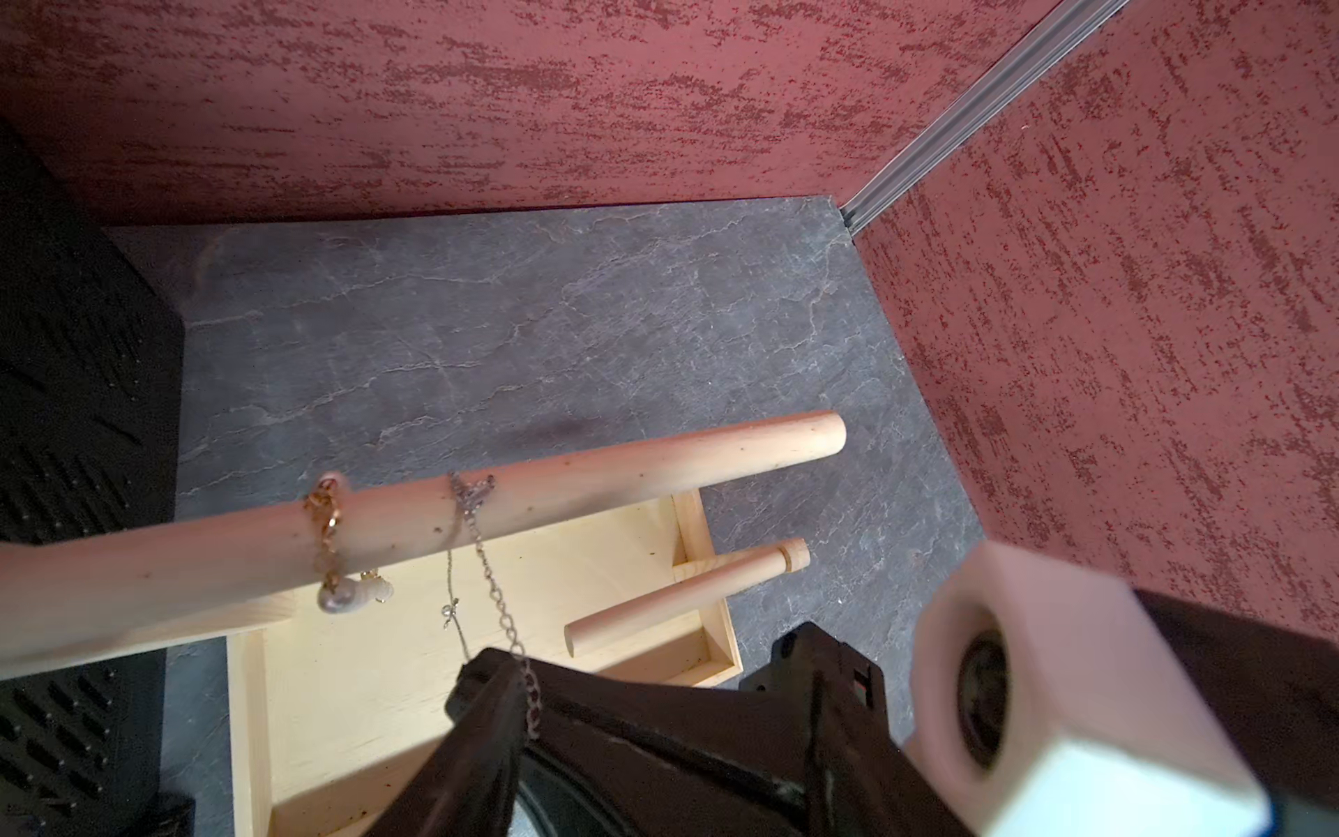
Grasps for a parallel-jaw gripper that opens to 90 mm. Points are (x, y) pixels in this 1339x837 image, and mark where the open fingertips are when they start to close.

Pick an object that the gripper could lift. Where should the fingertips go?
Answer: [[669, 557], [686, 626]]

